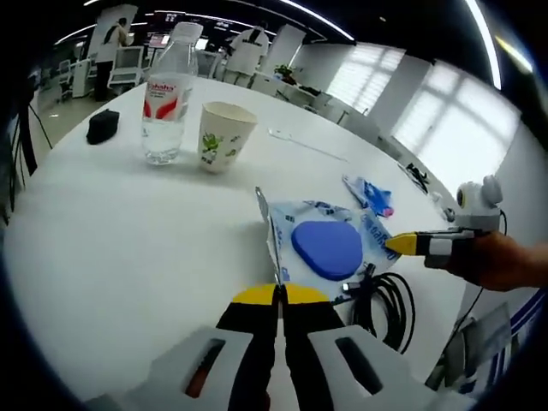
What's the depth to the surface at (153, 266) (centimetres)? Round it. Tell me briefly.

12 cm from the camera.

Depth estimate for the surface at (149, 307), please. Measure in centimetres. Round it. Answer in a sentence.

That's 9 cm.

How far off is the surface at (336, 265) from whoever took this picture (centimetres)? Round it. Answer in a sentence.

The camera is 18 cm from the surface at (336, 265).

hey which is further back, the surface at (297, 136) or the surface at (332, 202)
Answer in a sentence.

The more distant is the surface at (297, 136).

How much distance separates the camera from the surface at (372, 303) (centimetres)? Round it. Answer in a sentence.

It's 18 cm away.

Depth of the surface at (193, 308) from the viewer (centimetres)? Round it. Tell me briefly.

Close to 11 cm.

